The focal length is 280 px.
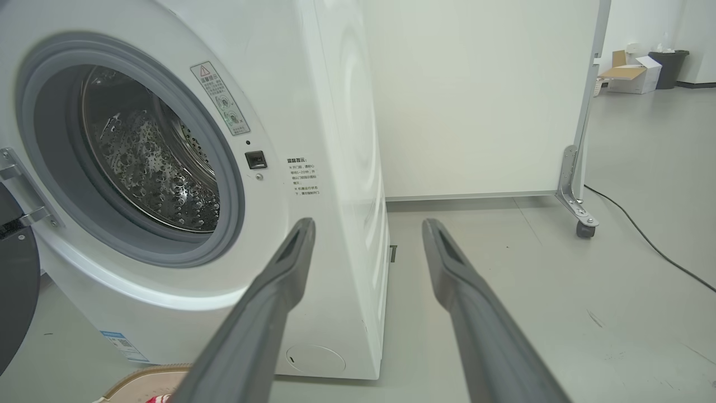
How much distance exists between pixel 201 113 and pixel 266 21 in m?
0.12

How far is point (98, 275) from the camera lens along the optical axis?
0.43 metres

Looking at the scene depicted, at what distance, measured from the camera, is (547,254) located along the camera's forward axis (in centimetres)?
73.3

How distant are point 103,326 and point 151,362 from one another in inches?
4.86

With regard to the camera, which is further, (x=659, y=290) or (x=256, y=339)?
(x=659, y=290)

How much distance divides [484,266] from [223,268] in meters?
0.63

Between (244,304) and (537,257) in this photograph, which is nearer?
(244,304)

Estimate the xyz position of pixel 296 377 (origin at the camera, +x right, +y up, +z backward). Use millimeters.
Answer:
(-118, -341, -527)

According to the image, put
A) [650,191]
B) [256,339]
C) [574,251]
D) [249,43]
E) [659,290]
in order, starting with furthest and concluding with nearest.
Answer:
[650,191] > [574,251] > [659,290] > [249,43] > [256,339]

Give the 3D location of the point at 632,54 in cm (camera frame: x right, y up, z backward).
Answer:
(231.9, 125.2, -216.7)

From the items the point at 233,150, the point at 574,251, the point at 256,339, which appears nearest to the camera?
the point at 256,339

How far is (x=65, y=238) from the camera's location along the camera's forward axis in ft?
1.37

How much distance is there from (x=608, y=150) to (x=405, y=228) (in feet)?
3.52

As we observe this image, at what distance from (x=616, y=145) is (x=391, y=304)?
1.38m

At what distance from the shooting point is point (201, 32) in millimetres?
234

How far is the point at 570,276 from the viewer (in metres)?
0.66

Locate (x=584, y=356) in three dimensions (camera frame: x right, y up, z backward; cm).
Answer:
(42.4, -28.9, -49.3)

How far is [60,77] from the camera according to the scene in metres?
0.30

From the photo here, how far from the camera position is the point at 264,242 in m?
0.37

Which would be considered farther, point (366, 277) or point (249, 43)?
point (366, 277)

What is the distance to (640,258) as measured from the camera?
2.185ft

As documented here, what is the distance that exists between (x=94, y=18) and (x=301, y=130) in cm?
22.7

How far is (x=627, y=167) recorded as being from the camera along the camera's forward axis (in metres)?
1.05
